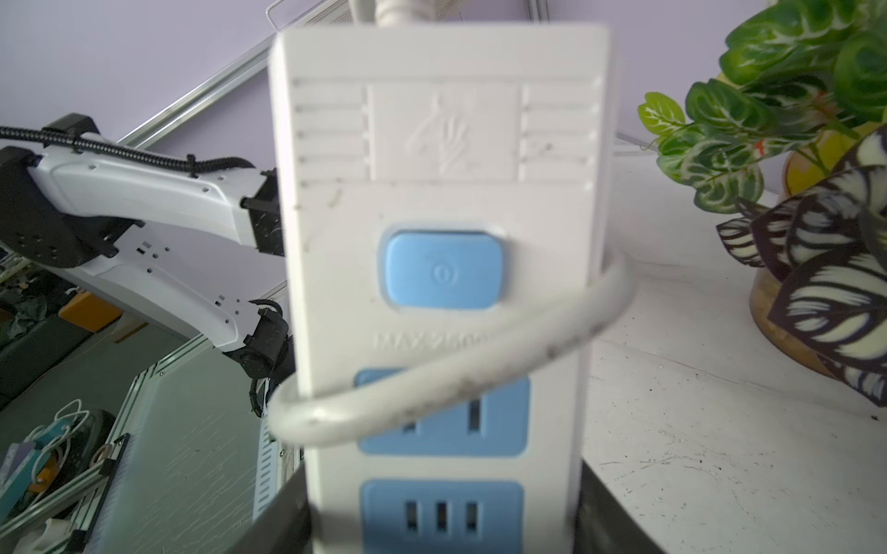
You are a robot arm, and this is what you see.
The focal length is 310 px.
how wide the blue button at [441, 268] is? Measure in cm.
About 1.3cm.
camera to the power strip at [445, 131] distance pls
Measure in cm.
Roughly 5.1cm.
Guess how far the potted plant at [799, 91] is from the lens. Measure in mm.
Somewhere near 202mm.
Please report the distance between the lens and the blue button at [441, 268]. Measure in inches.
The blue button at [441, 268] sits about 2.1in away.
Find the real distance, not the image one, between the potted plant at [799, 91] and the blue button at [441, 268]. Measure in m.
Looks like 0.298m.
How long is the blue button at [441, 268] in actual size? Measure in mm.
Maybe 21mm.
